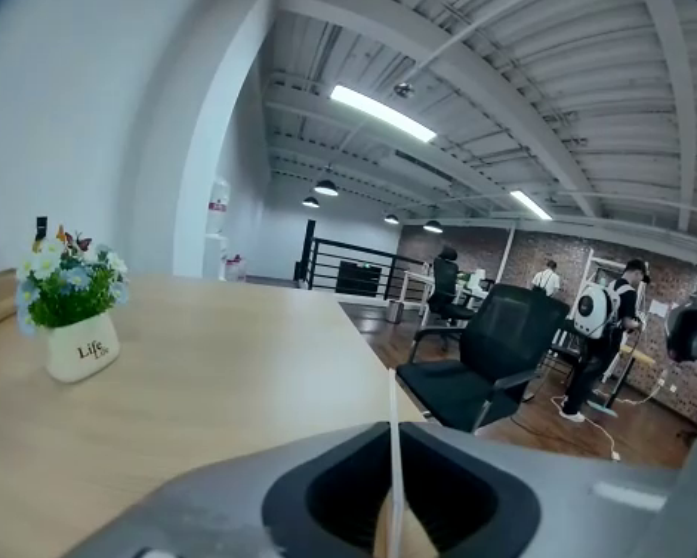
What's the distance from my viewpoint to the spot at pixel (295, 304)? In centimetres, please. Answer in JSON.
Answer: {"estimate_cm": 71.4}
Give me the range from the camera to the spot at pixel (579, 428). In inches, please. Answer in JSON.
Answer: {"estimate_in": 38.9}
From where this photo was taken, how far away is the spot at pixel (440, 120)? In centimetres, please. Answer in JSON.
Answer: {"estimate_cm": 249.9}
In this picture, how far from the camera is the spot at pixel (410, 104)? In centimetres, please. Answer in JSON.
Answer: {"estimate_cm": 240.2}
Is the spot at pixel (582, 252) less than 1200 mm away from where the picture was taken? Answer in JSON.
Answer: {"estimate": false}
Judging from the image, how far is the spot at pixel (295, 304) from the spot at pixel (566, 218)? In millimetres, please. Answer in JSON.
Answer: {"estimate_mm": 4604}
